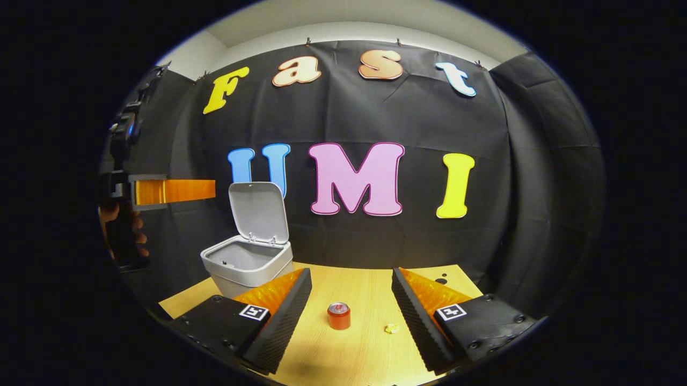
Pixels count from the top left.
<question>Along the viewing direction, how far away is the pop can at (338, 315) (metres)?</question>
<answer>Approximately 0.317 metres.</answer>
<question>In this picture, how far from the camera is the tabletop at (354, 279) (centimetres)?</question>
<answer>Approximately 64.0 centimetres.</answer>
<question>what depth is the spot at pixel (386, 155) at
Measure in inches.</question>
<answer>Approximately 22.9 inches.</answer>
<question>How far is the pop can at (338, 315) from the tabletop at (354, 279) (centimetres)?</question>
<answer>Approximately 33.3 centimetres.</answer>
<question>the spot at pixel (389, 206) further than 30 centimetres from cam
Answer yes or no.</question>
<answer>Yes.</answer>
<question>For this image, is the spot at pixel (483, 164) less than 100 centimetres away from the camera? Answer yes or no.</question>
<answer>Yes.</answer>
